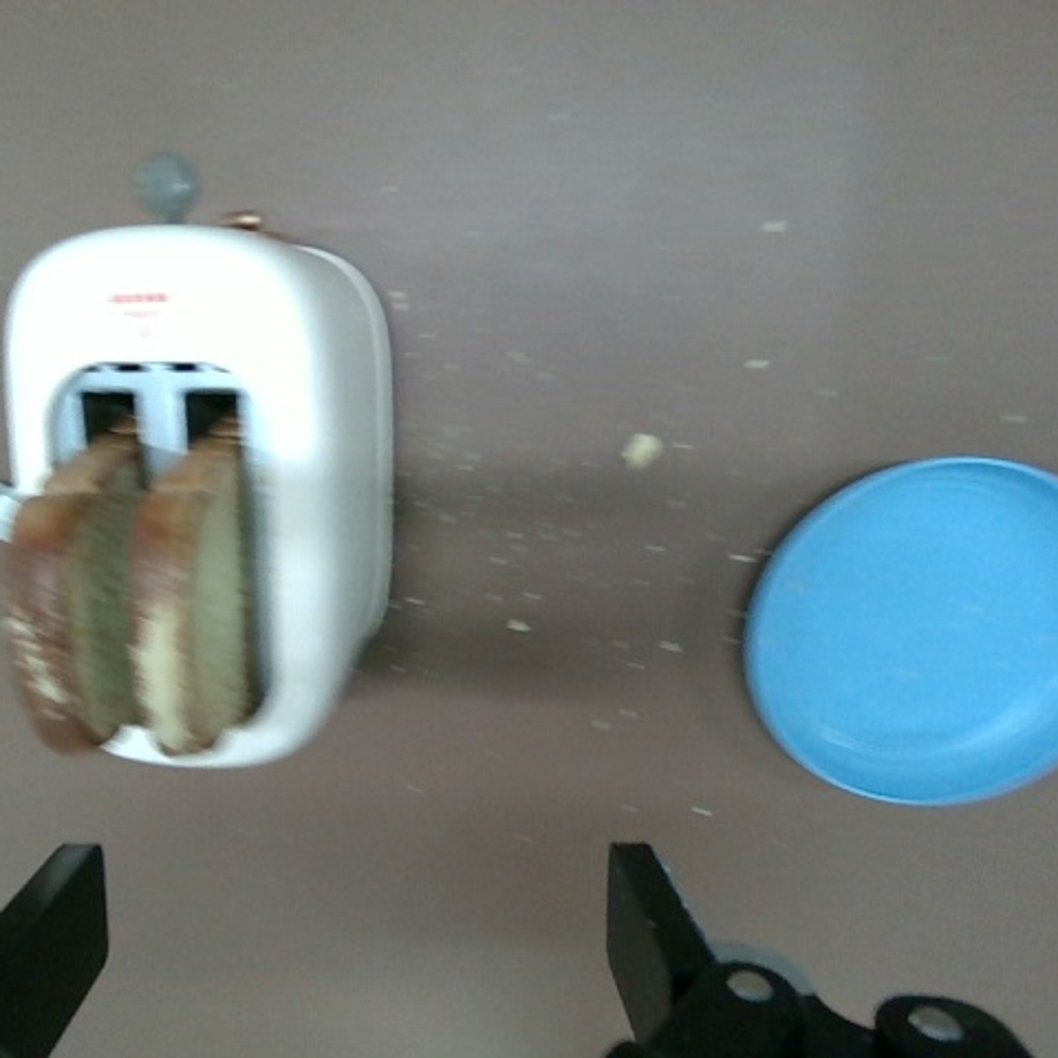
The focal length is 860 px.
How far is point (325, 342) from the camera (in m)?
0.329
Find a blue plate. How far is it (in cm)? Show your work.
Pixel: (926, 644)
Edges: (927, 461), (927, 803)
Apparent span = 803 - 461 = 342 px
True span: about 19.6 cm
Distance = focal length * true span / apparent span = 860 * 19.6 / 342 = 49.3 cm
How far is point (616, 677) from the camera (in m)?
0.503
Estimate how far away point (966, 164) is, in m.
0.422
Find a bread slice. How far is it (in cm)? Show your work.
Pixel: (192, 538)
Edges: (185, 457), (200, 750)
Apparent span = sqrt((200 - 185)^2 + (750 - 457)^2) = 293 px
True span: about 10.2 cm
Distance = focal length * true span / apparent span = 860 * 10.2 / 293 = 29.9 cm
